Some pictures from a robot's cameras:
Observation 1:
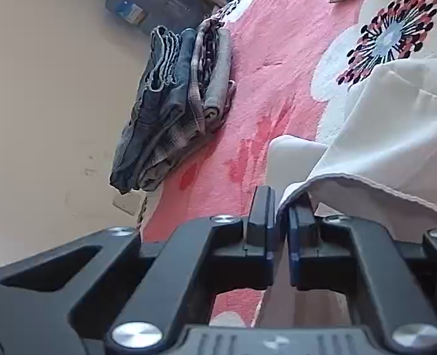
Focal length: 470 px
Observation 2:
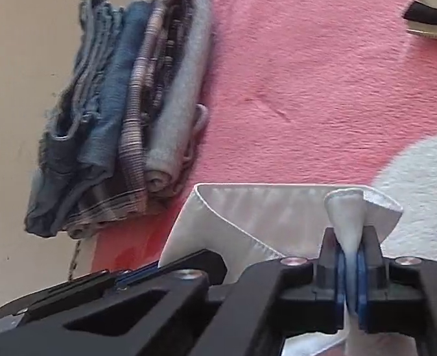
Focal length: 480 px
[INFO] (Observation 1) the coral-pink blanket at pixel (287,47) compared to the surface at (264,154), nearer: the surface at (264,154)
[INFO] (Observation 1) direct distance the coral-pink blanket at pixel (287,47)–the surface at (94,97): 127.2cm
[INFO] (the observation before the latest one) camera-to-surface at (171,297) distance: 7.2cm
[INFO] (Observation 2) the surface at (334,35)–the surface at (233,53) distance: 13.9cm
